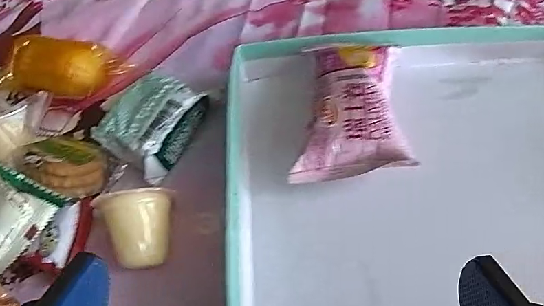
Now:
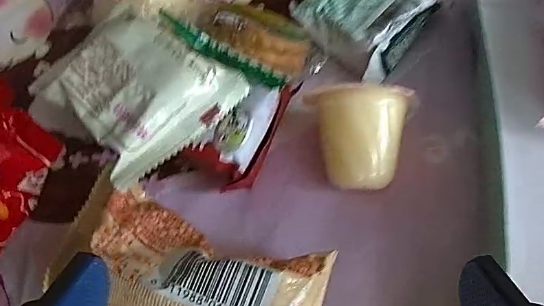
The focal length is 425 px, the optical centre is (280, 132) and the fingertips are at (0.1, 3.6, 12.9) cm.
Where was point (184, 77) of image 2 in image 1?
[9, 209]
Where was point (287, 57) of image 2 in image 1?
[80, 178]
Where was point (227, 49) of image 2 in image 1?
[33, 183]
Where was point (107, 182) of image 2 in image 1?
out of view
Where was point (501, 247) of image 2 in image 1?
[227, 305]
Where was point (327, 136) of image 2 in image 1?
[110, 233]
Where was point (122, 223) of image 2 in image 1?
out of view
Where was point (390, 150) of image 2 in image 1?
[156, 236]
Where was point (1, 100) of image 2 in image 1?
out of view
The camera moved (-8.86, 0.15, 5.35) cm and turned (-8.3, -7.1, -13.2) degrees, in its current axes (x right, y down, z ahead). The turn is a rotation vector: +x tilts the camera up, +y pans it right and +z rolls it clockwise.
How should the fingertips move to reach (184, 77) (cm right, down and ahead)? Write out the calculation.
Same point in image 1: (9, 209)
Lens distortion: too large to triangulate
Estimated depth ≈ 15.8 cm
Right of the camera = (x - centre x) · depth / focal length = (184 - 280) · 15.8 / 425 = -3.6 cm
Down from the camera = (y - centre y) · depth / focal length = (77 - 132) · 15.8 / 425 = -2.0 cm
From the fingertips = (right, down, depth) - fingertips = (-3.6, -2.0, 15.8) - (0.1, 3.6, 12.9) = (-3.7, -5.6, 2.9) cm
Between the fingers? no
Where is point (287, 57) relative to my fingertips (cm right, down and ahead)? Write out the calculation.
Same point in image 1: (80, 178)
Lens distortion: too large to triangulate
Estimated depth ≈ 18.2 cm
Right of the camera = (x - centre x) · depth / focal length = (287 - 280) · 18.2 / 425 = 0.3 cm
Down from the camera = (y - centre y) · depth / focal length = (57 - 132) · 18.2 / 425 = -3.2 cm
From the fingertips = (right, down, depth) - fingertips = (0.3, -3.2, 18.2) - (0.1, 3.6, 12.9) = (0.2, -6.8, 5.3) cm
Between the fingers? no
